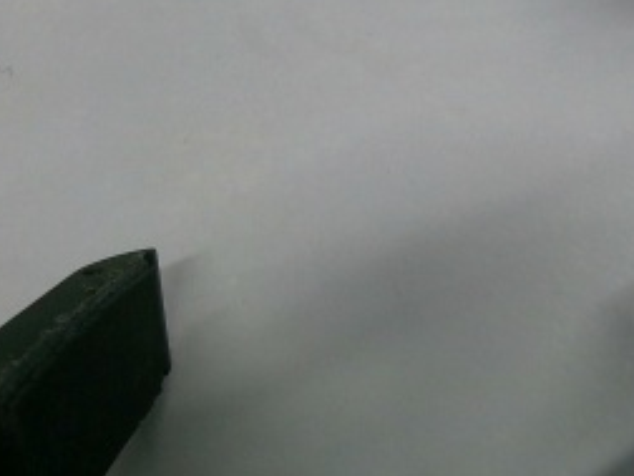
**Question:** What's the extra depth of point 267,253 beyond point 64,353? A rough figure will do. Write numbers in words.
**Answer:** five centimetres

**Question:** I'm trying to figure out if point 474,439 or point 157,175 is closer to the camera. Which?
**Answer:** point 474,439

**Question:** Which of these two is further from the camera: point 376,318, point 152,59?
**Answer:** point 152,59

**Question:** Can you estimate how far point 376,318 is from point 152,59? A rough figure will do. Write numbers in words.
**Answer:** nine centimetres

**Question:** How much is the distance from point 267,253 to point 474,439? A rough figure will do. Write numbers in words.
**Answer:** five centimetres

**Question:** distance from camera to point 235,326? A rough figure will do. Write numbers in words.
**Answer:** ten centimetres

